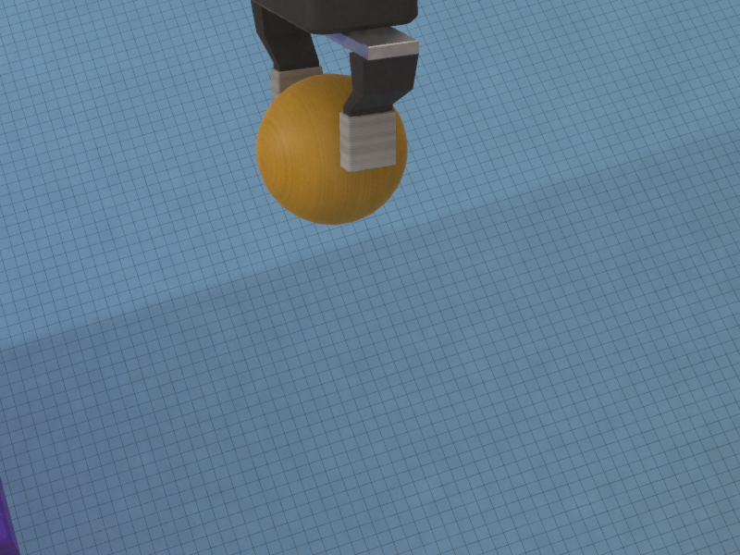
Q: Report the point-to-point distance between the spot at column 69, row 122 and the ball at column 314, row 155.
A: About 1.12 metres apart.
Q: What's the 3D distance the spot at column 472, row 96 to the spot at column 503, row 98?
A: approx 0.03 metres
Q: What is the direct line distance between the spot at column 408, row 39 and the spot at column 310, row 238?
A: My estimate is 1.05 metres.
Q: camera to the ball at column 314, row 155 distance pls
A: Depth: 0.73 metres.
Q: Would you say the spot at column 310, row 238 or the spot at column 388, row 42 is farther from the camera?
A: The spot at column 310, row 238 lies farther out.
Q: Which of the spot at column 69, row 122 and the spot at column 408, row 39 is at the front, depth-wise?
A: The closer one is the spot at column 408, row 39.
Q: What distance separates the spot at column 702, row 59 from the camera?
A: I'd estimate 1.85 metres.
